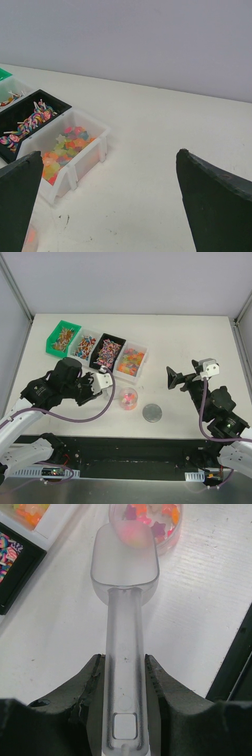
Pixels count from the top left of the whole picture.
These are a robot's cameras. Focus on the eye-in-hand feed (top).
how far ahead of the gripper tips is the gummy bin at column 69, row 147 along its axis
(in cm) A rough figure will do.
21 cm.
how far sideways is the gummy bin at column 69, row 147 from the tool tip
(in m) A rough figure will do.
Should be 0.09 m to the left.
